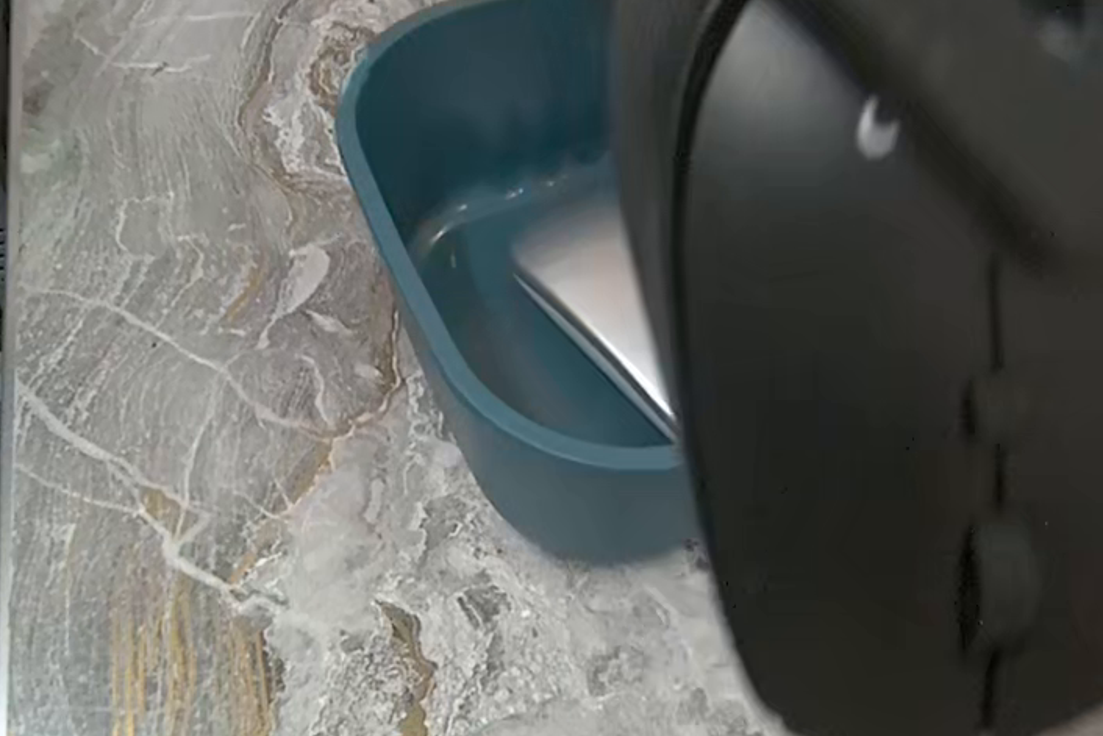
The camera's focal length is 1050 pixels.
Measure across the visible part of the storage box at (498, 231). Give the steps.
Physical span ≈ 15.5 cm
Edges: (458, 0), (555, 557)
Span in the image = √((555 − 458)² + (557 − 0)²) = 565 px
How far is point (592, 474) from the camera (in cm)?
23.3
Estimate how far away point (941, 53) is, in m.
0.08
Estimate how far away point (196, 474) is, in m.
0.30
